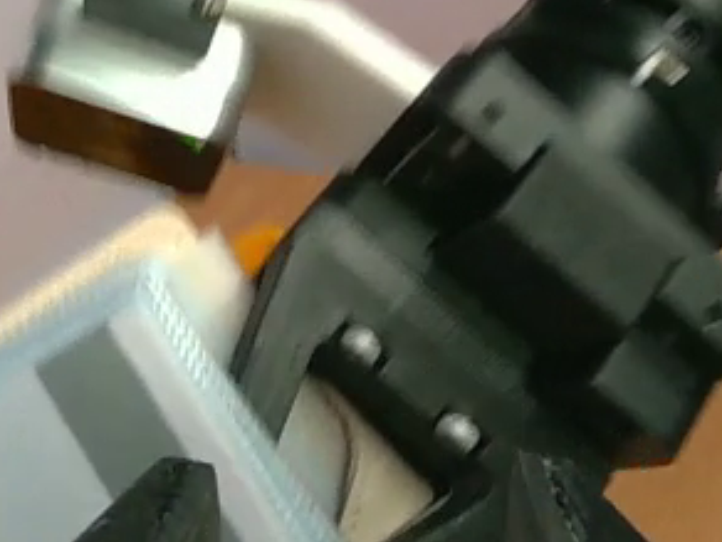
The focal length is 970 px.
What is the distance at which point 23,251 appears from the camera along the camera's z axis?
2.645 ft

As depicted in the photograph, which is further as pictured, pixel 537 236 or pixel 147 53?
pixel 147 53

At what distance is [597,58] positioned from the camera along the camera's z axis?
0.612 feet

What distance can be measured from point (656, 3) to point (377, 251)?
3.24 inches

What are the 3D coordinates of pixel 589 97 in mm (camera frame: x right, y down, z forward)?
(44, -33, 182)

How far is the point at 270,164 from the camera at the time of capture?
0.97 m

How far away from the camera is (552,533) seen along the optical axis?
8.1 centimetres

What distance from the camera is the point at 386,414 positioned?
0.17 meters

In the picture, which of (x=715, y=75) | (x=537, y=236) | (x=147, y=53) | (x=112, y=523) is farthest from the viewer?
(x=715, y=75)

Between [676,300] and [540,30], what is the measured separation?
7.2cm

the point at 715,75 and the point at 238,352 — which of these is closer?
the point at 238,352

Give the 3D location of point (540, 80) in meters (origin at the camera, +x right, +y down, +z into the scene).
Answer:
(0.035, -0.037, 0.186)

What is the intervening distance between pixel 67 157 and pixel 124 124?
19 millimetres

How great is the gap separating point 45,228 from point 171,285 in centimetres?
70.0

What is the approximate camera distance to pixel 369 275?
0.532ft

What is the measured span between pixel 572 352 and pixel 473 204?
2.9 cm

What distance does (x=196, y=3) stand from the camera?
0.550 ft

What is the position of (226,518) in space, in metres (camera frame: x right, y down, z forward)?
(-0.021, 0.037, 0.152)

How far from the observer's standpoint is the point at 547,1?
0.20 m

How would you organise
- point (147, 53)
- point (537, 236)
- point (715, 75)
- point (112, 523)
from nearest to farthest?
point (112, 523) → point (537, 236) → point (147, 53) → point (715, 75)

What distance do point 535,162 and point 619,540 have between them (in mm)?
81

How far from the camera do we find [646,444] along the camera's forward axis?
155 millimetres

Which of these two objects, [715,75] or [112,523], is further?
[715,75]
